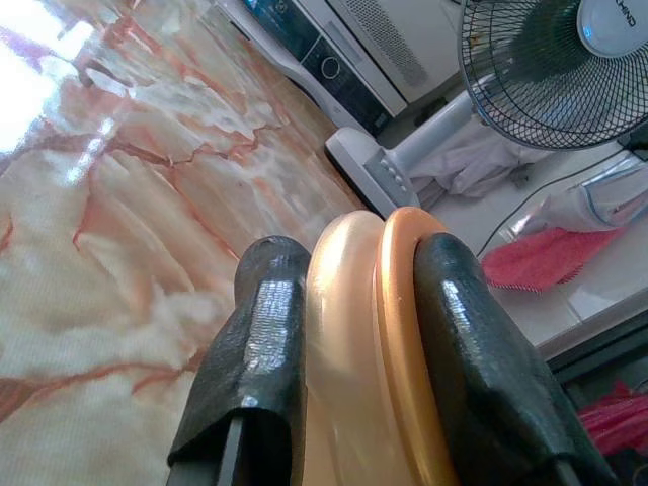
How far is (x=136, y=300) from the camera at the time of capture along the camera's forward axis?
0.601 ft

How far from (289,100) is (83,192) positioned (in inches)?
19.13

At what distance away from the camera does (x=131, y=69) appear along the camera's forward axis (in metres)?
0.31

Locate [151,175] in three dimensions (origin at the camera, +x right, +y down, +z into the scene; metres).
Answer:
(-0.106, -0.040, 0.247)

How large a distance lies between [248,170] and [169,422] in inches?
9.55

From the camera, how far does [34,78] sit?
8.64 inches

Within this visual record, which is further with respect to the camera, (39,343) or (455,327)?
(39,343)

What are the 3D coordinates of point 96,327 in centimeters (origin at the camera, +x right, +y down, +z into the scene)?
(-9.0, 3.3, 16.0)

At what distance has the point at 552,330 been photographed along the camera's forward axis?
2.792ft

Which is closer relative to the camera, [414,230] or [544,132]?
[414,230]

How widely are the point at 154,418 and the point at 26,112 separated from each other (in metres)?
0.16

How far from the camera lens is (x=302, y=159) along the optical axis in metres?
0.51

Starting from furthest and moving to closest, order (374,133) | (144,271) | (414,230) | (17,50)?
1. (374,133)
2. (17,50)
3. (144,271)
4. (414,230)

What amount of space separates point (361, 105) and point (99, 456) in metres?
0.99

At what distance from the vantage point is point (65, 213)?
18.1 centimetres

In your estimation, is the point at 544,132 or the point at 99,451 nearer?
the point at 99,451

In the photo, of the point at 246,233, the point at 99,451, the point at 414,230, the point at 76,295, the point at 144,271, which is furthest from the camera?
the point at 246,233

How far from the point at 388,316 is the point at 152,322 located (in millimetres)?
143

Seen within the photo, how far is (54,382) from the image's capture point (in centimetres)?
13.6

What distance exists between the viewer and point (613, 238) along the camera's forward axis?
2.707ft

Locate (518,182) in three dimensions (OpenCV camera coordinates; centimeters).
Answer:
(42.0, -13.2, 90.8)

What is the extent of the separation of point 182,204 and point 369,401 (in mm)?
216

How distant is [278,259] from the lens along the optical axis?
0.284 feet
